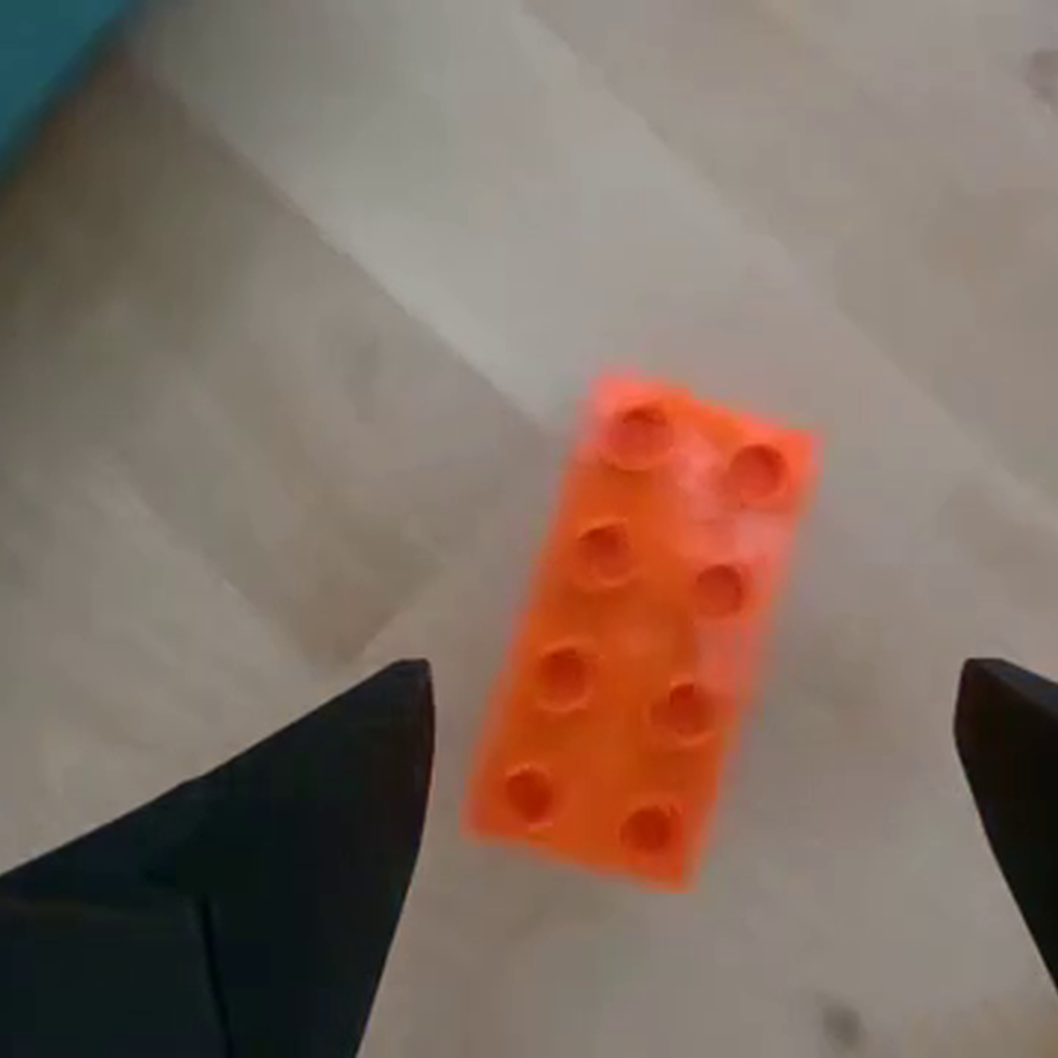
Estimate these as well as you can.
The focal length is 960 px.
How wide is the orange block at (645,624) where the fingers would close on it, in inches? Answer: 1.2 inches
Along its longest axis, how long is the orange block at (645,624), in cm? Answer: 6.3 centimeters
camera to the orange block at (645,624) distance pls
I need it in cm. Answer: 12.6 centimeters
